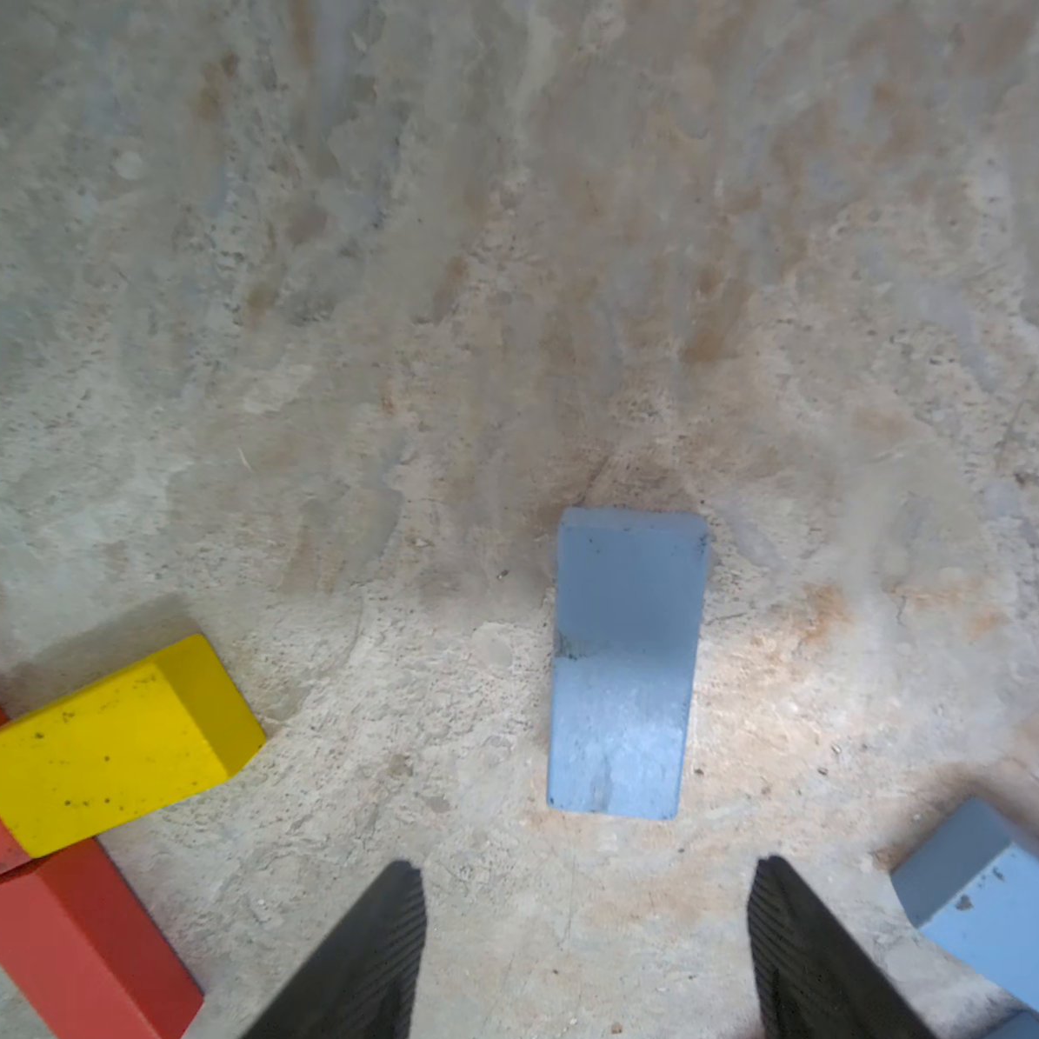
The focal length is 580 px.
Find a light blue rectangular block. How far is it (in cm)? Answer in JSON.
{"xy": [624, 667], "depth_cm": 11.1}
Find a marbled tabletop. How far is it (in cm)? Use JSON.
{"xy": [594, 271], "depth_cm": 10.3}
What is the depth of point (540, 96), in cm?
9.5
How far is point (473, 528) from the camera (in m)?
0.118
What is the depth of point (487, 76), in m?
0.095
